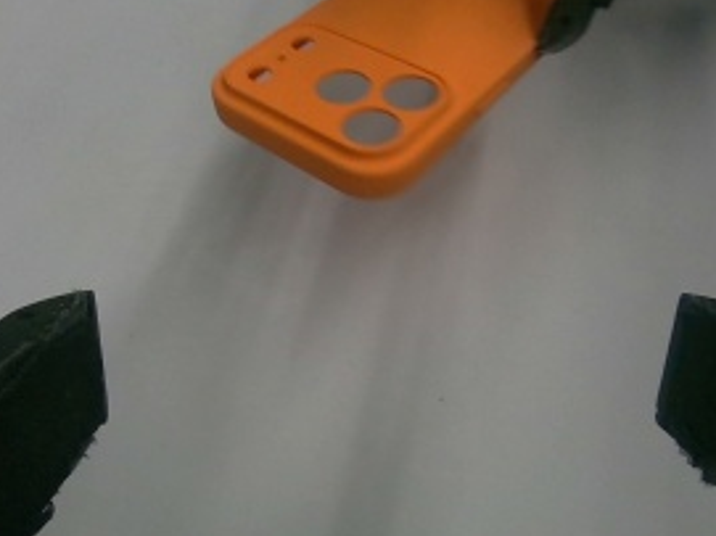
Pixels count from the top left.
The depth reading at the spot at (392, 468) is 20.7 cm.
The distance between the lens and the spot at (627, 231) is 26.7 cm.
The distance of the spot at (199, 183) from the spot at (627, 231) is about 20.1 cm.
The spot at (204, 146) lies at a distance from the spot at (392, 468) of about 18.3 cm.
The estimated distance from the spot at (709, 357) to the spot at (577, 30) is 13.9 cm.
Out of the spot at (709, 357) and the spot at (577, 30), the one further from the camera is the spot at (577, 30).
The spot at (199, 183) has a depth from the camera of 27.7 cm.
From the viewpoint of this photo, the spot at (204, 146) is 29.0 cm away.
